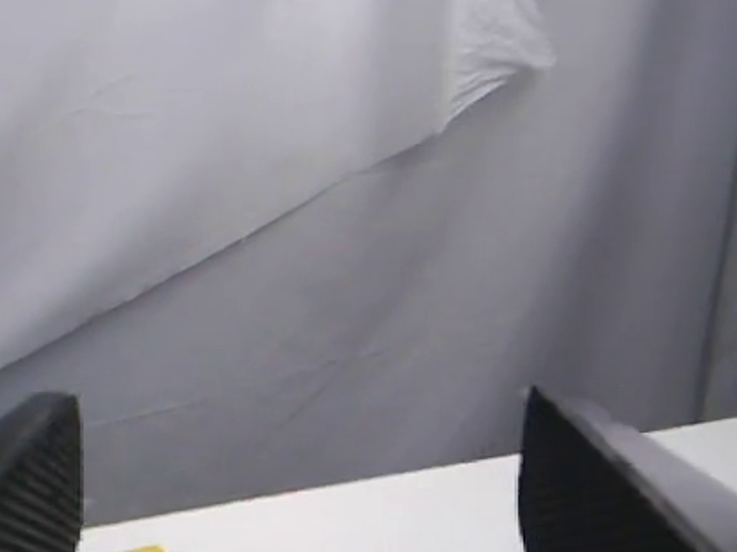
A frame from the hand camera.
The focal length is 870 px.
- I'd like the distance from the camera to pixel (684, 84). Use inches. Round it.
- Approx. 47 in
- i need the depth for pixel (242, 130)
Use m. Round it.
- Approx. 0.97 m
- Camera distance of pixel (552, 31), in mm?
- Approx. 1093 mm
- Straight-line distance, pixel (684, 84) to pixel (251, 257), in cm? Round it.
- Approx. 62 cm
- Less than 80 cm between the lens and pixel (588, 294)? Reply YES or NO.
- NO
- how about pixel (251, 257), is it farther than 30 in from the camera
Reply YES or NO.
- YES
